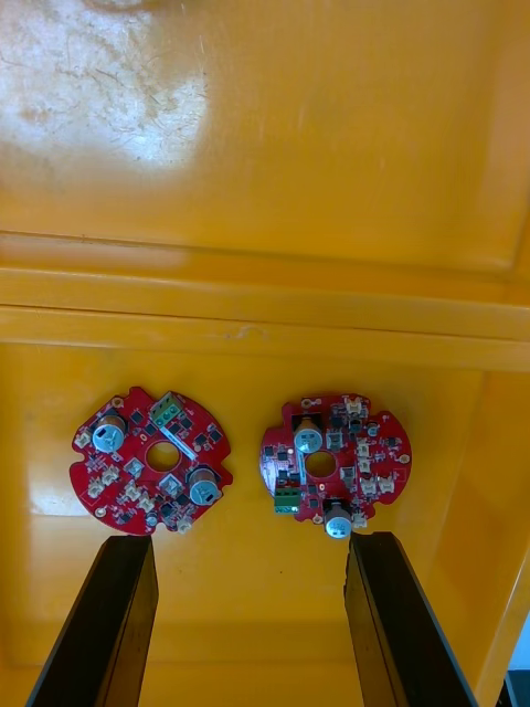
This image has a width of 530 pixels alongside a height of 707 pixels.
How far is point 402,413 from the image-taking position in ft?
0.875

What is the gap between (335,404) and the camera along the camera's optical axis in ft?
0.823

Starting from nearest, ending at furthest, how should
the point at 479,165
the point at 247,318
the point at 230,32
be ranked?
the point at 247,318 < the point at 230,32 < the point at 479,165

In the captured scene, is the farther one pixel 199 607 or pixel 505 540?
pixel 199 607

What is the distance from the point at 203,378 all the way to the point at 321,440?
7.5 cm

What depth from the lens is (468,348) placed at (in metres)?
0.185

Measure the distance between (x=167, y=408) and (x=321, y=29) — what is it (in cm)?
20.5

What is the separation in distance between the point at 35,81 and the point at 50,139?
0.025 meters

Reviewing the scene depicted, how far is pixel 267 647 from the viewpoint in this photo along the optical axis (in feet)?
1.065

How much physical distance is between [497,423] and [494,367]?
0.081 m

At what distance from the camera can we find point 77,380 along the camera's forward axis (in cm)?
24.4

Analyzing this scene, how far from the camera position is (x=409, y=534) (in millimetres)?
298

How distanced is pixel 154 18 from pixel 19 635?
1.277 feet

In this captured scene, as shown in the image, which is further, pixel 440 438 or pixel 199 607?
pixel 199 607

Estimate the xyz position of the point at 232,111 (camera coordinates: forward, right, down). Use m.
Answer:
(0.207, -0.011, -0.111)

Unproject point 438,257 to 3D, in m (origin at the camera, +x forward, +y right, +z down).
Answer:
(0.238, 0.101, -0.047)

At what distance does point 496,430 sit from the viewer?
25.2cm

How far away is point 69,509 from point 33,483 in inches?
1.09

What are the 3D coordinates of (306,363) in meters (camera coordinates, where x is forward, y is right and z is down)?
(0.251, 0.030, 0.012)

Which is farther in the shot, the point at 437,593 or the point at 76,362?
the point at 437,593

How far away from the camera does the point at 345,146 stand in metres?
0.216

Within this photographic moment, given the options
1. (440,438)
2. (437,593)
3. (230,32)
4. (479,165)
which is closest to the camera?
(230,32)

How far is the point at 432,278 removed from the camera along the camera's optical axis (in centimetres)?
22.0
